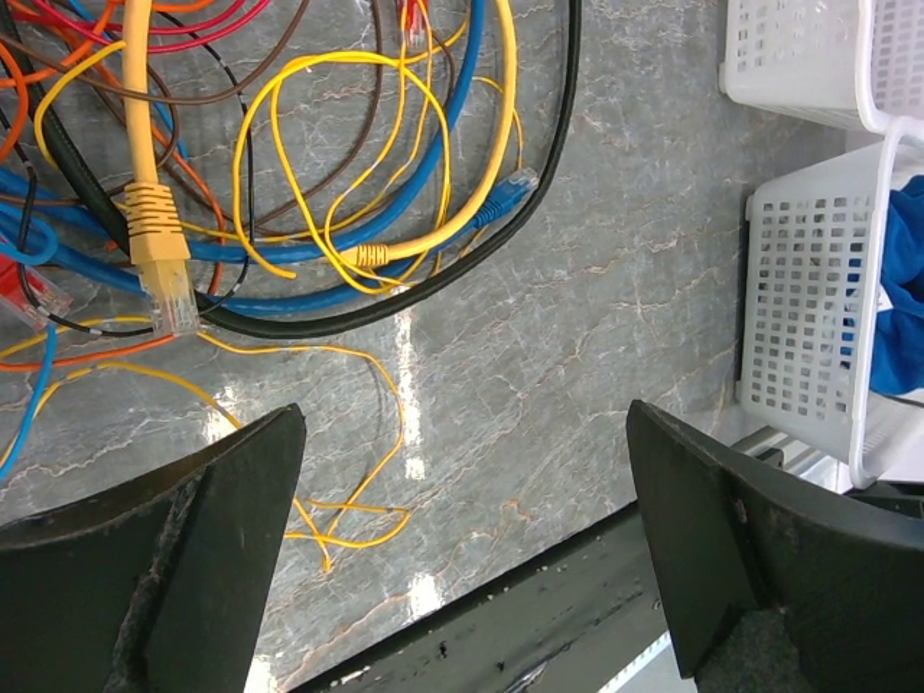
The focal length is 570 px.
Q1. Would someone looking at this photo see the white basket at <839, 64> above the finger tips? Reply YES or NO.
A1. YES

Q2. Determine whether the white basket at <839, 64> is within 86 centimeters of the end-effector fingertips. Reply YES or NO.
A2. YES

